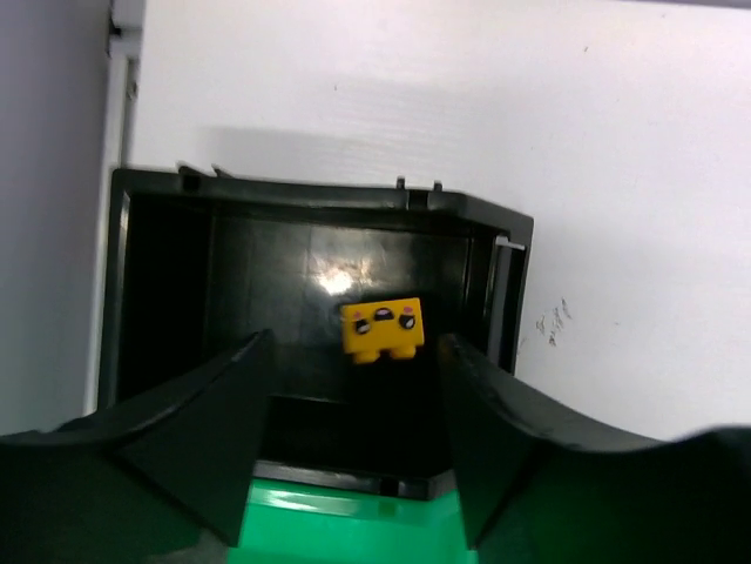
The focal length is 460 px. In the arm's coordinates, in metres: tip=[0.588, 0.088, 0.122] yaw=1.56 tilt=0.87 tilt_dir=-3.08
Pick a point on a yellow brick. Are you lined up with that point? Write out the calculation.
Yellow brick: pixel (381, 329)
Going straight down, the gripper lands at: (376, 318)
Error right in the image ≈ 0.002 m
Error up in the image ≈ -0.006 m
Image right, in the arm's axes = (cos(yaw), sin(yaw)) = (cos(1.56), sin(1.56)) = (0.011, 1.000)
Image up, in the arm's axes = (-sin(yaw), cos(yaw)) = (-1.000, 0.011)
Move = error right × image right + error up × image up = 0.002 × (0.011, 1.000) + (-0.006) × (-1.000, 0.011) = (0.006, 0.002) m
Target = tip + move = (0.588, 0.088) + (0.006, 0.002) = (0.594, 0.090) m
Distance to move = √(0.006² + 0.002²) = 0.006 m
Lined up (within 0.02 m)? 0.006 < 0.02, so yes
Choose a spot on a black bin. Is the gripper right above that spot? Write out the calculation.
Black bin: pixel (317, 194)
Going straight down, the gripper lands at: (376, 318)
Error right in the image ≈ -0.020 m
Error up in the image ≈ 0.052 m
Image right, in the arm's axes = (cos(yaw), sin(yaw)) = (cos(1.56), sin(1.56)) = (0.011, 1.000)
Image up, in the arm's axes = (-sin(yaw), cos(yaw)) = (-1.000, 0.011)
Move = error right × image right + error up × image up = -0.020 × (0.011, 1.000) + 0.052 × (-1.000, 0.011) = (-0.052, -0.019) m
Target = tip + move = (0.588, 0.088) + (-0.052, -0.019) = (0.536, 0.069) m
Distance to move = √((-0.052)² + (-0.019)²) = 0.055 m
Lined up (within 0.02 m)? 0.055 ≥ 0.02, so no
